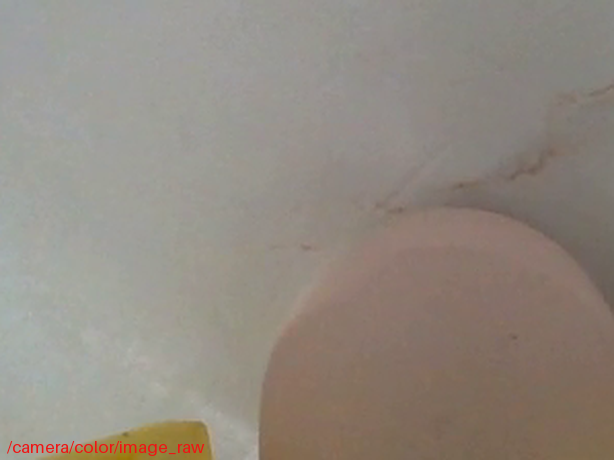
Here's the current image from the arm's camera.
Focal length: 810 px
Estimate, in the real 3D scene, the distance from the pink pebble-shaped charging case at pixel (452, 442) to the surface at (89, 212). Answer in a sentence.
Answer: The distance is about 58 mm.
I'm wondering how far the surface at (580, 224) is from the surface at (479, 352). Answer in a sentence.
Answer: It's about 25 mm.
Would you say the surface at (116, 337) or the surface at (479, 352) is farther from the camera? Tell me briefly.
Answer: The surface at (116, 337).
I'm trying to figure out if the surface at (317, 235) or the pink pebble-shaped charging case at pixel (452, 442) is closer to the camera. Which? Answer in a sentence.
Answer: The nearer one is the pink pebble-shaped charging case at pixel (452, 442).
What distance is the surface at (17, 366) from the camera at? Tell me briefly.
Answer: About 121 mm.
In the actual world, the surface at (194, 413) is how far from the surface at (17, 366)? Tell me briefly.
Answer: Approximately 26 mm.
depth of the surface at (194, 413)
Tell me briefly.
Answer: 116 mm, roughly.
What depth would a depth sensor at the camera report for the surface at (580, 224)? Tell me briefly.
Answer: Looks like 97 mm.
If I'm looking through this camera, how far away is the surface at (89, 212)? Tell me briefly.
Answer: 112 mm or so.
